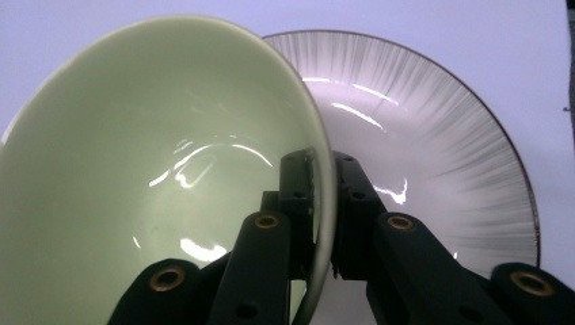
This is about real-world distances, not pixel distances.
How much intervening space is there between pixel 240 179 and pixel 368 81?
8.8 cm

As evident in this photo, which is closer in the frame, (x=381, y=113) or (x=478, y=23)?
(x=381, y=113)

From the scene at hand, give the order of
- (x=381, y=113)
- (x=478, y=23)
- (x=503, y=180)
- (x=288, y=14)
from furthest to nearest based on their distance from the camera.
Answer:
(x=288, y=14) > (x=478, y=23) > (x=381, y=113) > (x=503, y=180)

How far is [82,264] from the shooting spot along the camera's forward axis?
0.489 feet

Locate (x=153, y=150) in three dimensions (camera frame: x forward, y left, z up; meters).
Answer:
(0.175, 0.079, 0.007)

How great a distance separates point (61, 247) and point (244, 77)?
0.400ft

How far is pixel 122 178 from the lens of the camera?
0.17 meters

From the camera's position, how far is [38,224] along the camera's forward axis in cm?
13.4

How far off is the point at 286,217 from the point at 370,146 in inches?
3.73

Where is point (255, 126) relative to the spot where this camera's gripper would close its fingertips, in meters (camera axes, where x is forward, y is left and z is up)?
(0.049, 0.026, 0.026)

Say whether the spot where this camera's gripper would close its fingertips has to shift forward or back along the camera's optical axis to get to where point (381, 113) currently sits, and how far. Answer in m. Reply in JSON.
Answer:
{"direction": "forward", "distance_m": 0.043}

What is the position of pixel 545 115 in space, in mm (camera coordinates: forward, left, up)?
(152, -134, 24)

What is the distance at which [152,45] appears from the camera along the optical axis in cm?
12.4

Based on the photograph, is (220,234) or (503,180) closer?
(503,180)

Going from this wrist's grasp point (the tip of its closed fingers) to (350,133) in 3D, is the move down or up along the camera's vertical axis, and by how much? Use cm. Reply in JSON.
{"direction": "up", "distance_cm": 2.2}

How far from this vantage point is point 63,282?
0.14 metres

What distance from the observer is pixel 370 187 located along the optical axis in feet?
0.27

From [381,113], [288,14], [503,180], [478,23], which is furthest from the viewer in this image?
[288,14]

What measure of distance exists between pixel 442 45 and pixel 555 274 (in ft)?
0.44

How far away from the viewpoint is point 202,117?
0.554 ft

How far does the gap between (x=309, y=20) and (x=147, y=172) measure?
0.15 meters

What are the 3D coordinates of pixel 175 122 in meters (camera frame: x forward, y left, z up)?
(0.170, 0.064, 0.023)

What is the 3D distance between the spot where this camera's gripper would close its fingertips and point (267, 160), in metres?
0.06

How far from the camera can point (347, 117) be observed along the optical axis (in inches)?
6.36

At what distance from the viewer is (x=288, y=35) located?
0.537 ft

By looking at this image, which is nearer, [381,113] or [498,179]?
[498,179]

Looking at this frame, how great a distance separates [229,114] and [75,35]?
202 millimetres
